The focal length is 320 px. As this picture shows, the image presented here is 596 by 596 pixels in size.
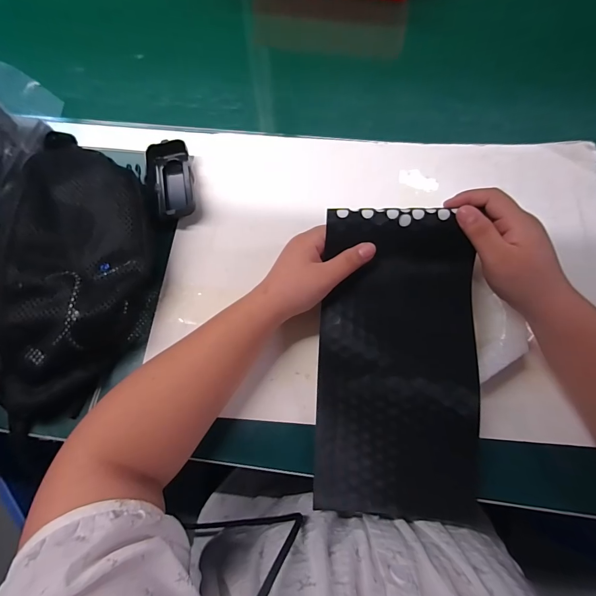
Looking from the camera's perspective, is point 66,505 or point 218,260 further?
point 218,260

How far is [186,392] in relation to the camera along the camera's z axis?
0.258 metres

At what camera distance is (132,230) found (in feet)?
1.064

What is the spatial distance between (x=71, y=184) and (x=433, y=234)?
0.353 m

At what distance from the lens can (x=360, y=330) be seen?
29.4 centimetres

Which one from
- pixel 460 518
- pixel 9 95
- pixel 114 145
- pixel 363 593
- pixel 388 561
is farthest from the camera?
pixel 114 145

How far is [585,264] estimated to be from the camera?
1.168 feet

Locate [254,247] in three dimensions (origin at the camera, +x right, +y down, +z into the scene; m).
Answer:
(-0.050, -0.058, 0.371)

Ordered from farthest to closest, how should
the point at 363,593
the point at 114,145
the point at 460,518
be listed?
the point at 114,145
the point at 460,518
the point at 363,593

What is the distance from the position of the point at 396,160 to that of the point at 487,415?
307 millimetres

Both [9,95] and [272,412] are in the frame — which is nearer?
[272,412]

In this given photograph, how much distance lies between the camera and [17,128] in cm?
35.9

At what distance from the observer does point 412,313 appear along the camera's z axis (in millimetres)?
291

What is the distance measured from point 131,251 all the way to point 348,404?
0.256 metres

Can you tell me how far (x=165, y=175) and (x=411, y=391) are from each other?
375mm

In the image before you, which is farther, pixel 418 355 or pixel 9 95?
pixel 9 95

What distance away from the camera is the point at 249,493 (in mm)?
429

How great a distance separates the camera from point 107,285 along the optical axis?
12.19 inches

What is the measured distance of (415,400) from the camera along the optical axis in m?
0.277

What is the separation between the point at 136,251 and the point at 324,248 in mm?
187

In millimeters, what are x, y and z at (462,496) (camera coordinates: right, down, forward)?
(135, 163, 266)

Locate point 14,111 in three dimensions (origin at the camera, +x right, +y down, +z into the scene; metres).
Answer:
(-0.311, -0.205, 0.355)

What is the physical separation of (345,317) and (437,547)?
0.642 feet
